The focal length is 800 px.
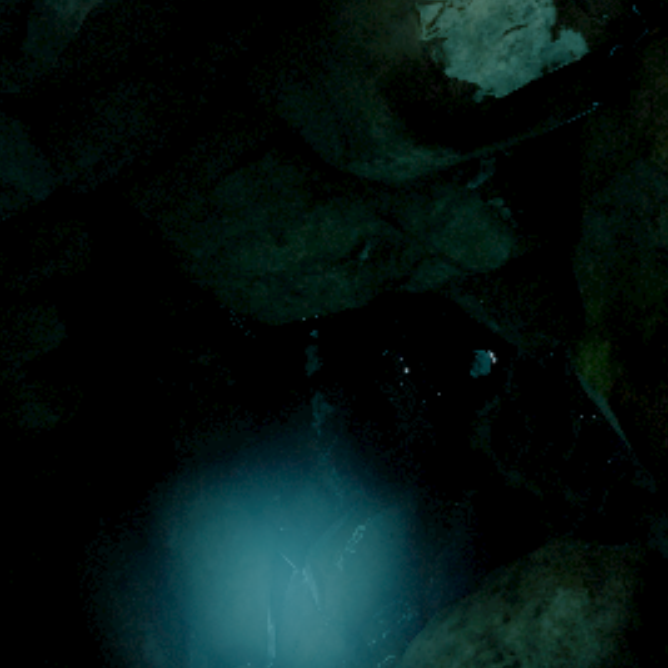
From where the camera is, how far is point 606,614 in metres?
13.6

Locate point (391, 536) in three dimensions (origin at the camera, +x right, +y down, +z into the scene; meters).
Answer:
(1.50, 5.37, 23.21)

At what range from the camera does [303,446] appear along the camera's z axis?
23.2 meters

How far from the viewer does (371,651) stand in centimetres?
2246

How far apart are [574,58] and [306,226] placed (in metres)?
5.73

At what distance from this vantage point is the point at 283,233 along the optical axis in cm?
1358

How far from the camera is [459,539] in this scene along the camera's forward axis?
23185 mm

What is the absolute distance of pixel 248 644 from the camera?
2253 cm

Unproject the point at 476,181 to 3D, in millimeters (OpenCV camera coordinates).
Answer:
(2008, -2230, 11331)

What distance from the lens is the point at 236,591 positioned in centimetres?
2202

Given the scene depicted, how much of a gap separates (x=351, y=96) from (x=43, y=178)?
4.26 meters

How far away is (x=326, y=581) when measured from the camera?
2242 cm

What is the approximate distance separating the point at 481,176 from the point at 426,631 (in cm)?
867

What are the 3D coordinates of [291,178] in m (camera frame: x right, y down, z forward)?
(-0.74, -2.64, 13.10)

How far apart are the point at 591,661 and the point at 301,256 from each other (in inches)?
302

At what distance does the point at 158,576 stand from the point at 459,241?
13.6m

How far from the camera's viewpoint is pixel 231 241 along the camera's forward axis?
13.9 metres

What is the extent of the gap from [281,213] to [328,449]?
36.8 feet
